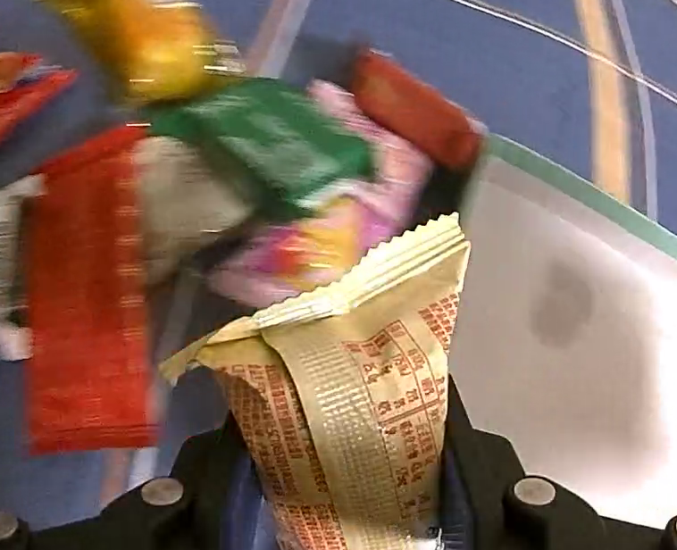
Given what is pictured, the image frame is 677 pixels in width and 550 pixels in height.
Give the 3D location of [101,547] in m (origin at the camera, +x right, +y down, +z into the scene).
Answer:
(-0.033, 0.039, 0.065)

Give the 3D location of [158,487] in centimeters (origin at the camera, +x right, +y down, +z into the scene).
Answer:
(-2.9, 3.4, 8.1)

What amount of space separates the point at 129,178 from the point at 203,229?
0.115 ft

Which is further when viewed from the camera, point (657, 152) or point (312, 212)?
point (657, 152)

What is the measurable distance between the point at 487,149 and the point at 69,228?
186mm

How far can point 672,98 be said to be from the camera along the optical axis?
340mm

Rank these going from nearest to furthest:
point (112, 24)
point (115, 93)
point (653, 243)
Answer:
point (112, 24) → point (115, 93) → point (653, 243)

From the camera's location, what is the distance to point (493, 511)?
7.7 centimetres

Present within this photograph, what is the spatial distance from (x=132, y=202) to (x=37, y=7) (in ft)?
0.529

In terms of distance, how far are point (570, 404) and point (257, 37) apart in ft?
0.784

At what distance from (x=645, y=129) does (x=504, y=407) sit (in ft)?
0.732

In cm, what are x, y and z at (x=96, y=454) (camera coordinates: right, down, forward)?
(-9.0, 6.8, 18.4)

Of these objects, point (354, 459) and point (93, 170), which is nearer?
point (354, 459)

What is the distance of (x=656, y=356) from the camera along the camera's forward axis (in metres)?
0.255

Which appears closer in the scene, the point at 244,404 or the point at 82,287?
the point at 244,404

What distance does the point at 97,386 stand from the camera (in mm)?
171

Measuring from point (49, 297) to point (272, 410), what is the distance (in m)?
0.136

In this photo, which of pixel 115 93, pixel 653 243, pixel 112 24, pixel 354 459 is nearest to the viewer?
pixel 354 459

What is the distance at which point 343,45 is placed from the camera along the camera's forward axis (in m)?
0.277

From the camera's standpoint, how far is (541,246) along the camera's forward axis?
0.851 ft

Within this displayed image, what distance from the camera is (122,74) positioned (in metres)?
0.217

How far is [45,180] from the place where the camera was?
20.0 cm

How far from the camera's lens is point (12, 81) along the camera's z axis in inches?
8.04
